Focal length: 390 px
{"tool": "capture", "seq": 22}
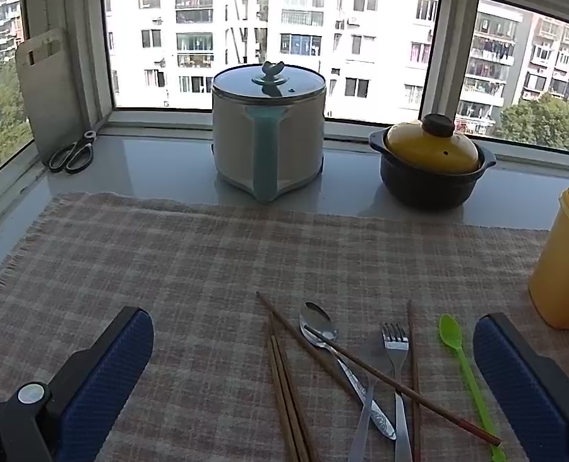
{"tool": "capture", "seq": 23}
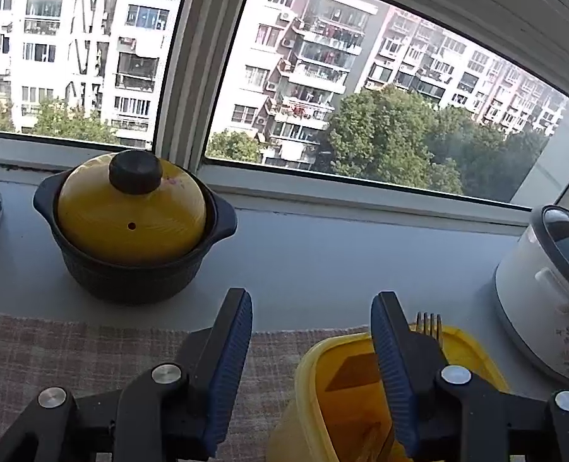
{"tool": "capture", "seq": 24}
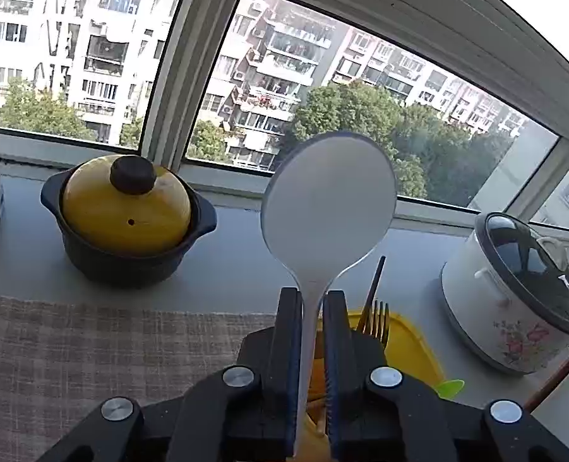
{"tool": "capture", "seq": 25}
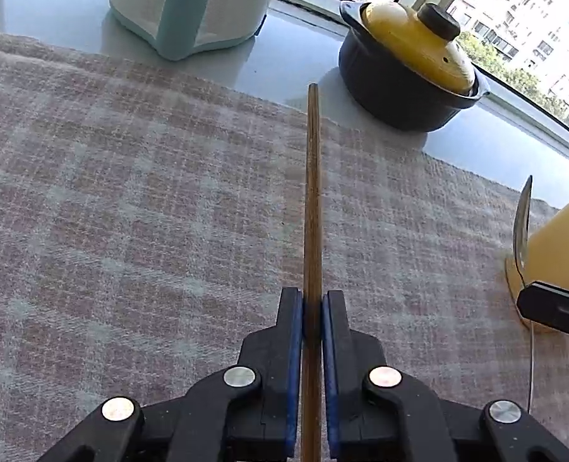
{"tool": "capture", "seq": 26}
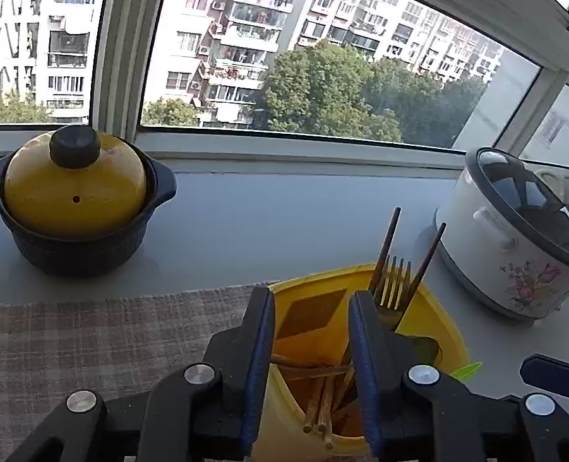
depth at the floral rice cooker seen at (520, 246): 42.1 centimetres
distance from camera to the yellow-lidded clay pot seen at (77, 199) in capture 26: 29.8 centimetres
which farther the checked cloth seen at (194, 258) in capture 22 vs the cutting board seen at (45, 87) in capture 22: the cutting board
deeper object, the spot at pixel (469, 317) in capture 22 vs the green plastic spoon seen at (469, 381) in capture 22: the spot at pixel (469, 317) in capture 22
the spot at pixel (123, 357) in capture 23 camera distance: 31.1 centimetres
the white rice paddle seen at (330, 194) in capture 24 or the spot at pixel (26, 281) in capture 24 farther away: the spot at pixel (26, 281) in capture 24
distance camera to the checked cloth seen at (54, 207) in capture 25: 21.1 centimetres
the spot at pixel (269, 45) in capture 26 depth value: 49.7 centimetres
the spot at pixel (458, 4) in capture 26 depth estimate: 48.3 centimetres
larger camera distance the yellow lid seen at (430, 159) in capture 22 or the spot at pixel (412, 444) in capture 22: the yellow lid seen at (430, 159) in capture 22
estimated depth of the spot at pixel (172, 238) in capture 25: 23.5 centimetres
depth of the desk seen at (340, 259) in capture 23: 50.8 centimetres
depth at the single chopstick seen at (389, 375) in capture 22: 34.4 centimetres
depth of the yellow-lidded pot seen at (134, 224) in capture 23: 30.9 centimetres
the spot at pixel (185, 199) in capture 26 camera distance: 48.2 centimetres
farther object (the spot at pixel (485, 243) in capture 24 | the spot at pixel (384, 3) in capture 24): the spot at pixel (485, 243) in capture 24
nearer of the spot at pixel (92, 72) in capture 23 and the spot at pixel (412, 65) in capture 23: the spot at pixel (92, 72) in capture 23
